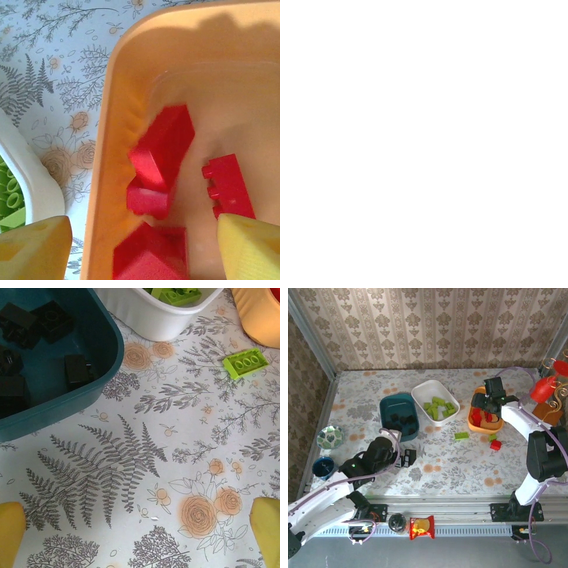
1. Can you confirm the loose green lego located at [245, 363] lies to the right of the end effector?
yes
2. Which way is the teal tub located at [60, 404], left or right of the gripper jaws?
left
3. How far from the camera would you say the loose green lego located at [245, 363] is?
approximately 0.315 m
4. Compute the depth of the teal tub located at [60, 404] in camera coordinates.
approximately 0.168 m
